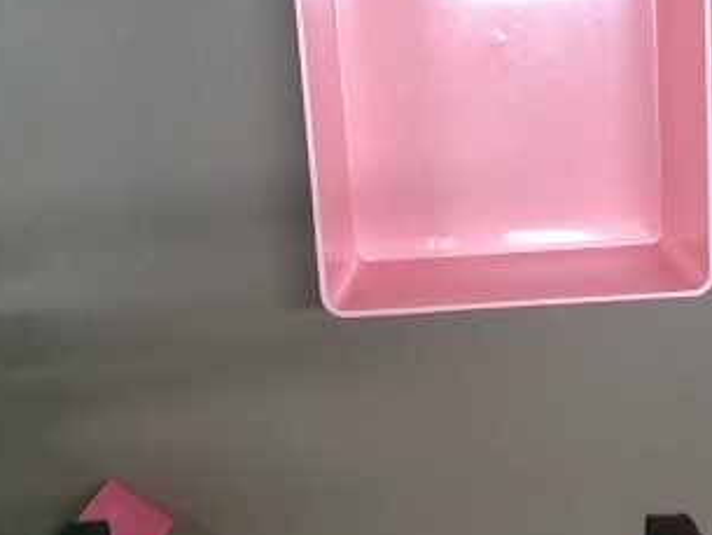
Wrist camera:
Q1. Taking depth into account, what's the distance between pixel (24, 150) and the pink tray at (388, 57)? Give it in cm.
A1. Approximately 27.0 cm

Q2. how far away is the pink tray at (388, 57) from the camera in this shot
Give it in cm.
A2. Approximately 61.6 cm

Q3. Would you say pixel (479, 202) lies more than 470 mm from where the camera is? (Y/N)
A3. Y

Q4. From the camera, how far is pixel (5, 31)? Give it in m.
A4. Approximately 0.644 m

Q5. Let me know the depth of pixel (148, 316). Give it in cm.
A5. Approximately 68.5 cm

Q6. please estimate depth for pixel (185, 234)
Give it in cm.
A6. Approximately 66.5 cm

